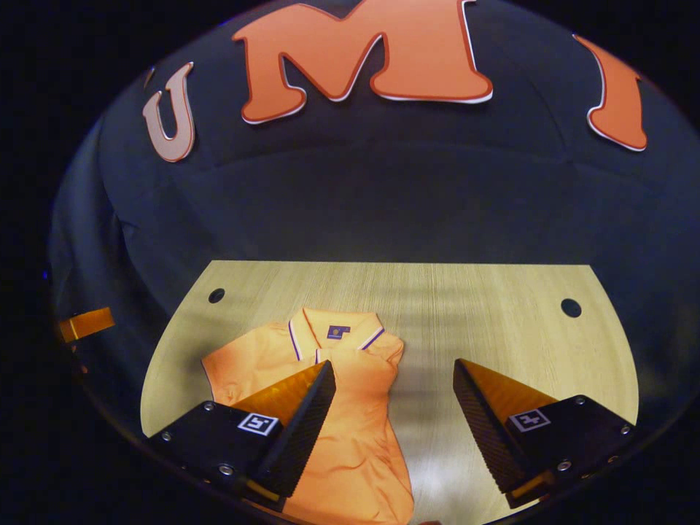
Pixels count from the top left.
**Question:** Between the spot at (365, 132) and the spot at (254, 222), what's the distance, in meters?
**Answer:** My estimate is 0.351 m.

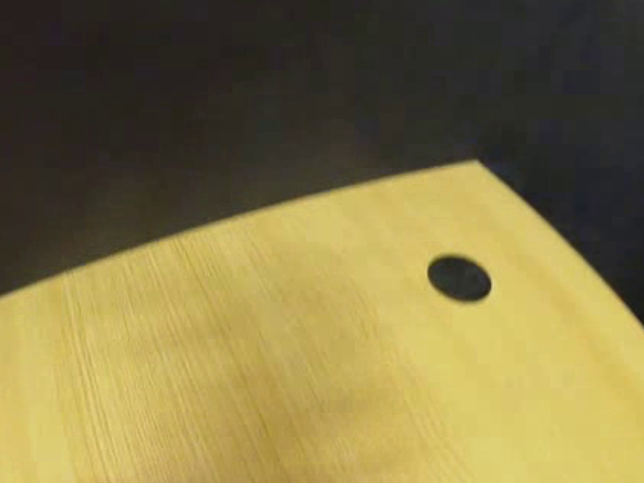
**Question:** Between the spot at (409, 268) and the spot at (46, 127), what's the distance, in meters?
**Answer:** My estimate is 0.286 m.

